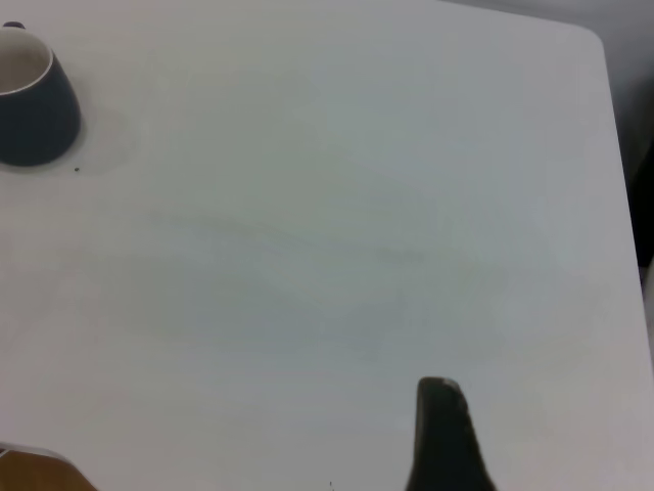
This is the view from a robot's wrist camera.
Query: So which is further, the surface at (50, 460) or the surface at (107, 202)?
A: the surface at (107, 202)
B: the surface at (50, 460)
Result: A: the surface at (107, 202)
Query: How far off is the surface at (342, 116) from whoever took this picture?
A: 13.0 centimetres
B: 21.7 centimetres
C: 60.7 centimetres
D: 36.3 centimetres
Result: C: 60.7 centimetres
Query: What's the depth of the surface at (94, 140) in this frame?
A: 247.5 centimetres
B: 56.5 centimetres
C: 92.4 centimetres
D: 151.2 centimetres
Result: B: 56.5 centimetres
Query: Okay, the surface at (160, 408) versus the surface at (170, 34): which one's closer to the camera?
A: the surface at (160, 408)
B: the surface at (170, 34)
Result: A: the surface at (160, 408)
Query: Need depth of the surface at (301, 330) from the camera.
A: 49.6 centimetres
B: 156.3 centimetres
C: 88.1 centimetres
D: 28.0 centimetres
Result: A: 49.6 centimetres
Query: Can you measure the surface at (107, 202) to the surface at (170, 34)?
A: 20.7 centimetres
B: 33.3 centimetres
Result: A: 20.7 centimetres
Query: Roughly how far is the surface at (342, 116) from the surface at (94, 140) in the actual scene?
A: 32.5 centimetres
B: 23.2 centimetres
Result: B: 23.2 centimetres
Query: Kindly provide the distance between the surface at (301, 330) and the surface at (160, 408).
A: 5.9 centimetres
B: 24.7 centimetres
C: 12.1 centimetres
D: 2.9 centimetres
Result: C: 12.1 centimetres
